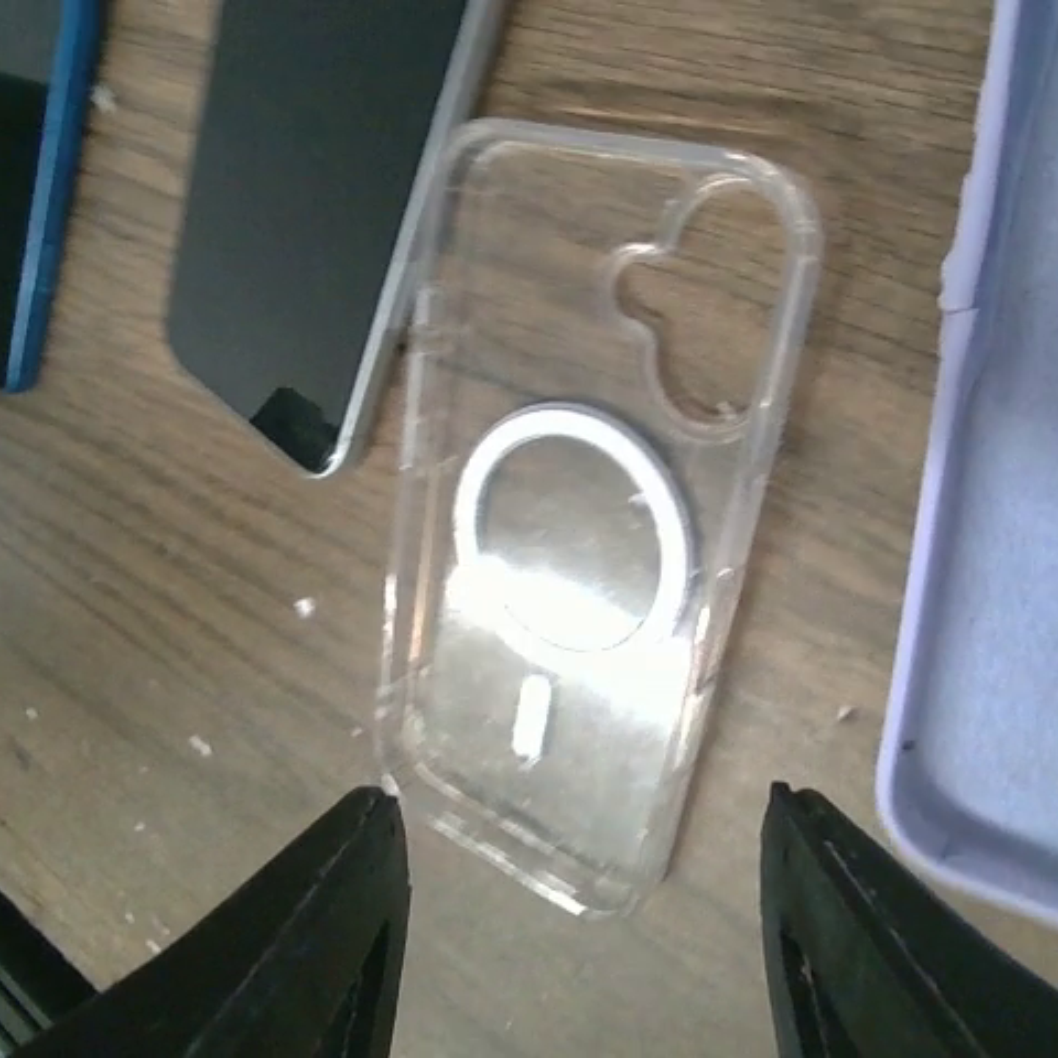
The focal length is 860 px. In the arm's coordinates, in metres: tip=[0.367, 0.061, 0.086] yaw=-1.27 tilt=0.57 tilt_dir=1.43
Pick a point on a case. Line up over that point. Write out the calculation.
Case: pixel (571, 530)
Going straight down, the gripper lands at: (784, 649)
Offset right in the image ≈ -0.045 m
Offset up in the image ≈ 0.018 m
Image right, in the arm's axes = (cos(yaw), sin(yaw)) = (cos(-1.27), sin(-1.27)) = (0.296, -0.955)
Image up, in the arm's axes = (-sin(yaw), cos(yaw)) = (0.955, 0.296)
Move = offset right × image right + offset up × image up = -0.045 × (0.296, -0.955) + 0.018 × (0.955, 0.296) = (0.004, 0.048) m
Target = tip + move = (0.367, 0.061) + (0.004, 0.048) = (0.371, 0.109) m
Distance to move = √(0.004² + 0.048²) = 0.048 m
Lined up to begin with (within 0.02 m)? 0.048 ≥ 0.02, so no
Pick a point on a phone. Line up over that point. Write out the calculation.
Phone: pixel (338, 98)
Going straight down, the gripper lands at: (784, 649)
Offset right in the image ≈ -0.093 m
Offset up in the image ≈ 0.103 m
Image right, in the arm's axes = (cos(yaw), sin(yaw)) = (cos(-1.27), sin(-1.27)) = (0.296, -0.955)
Image up, in the arm's axes = (-sin(yaw), cos(yaw)) = (0.955, 0.296)
Move = offset right × image right + offset up × image up = -0.093 × (0.296, -0.955) + 0.103 × (0.955, 0.296) = (0.071, 0.119) m
Target = tip + move = (0.367, 0.061) + (0.071, 0.119) = (0.438, 0.180) m
Distance to move = √(0.071² + 0.119²) = 0.139 m
Lined up to begin with (within 0.02 m)? 0.139 ≥ 0.02, so no
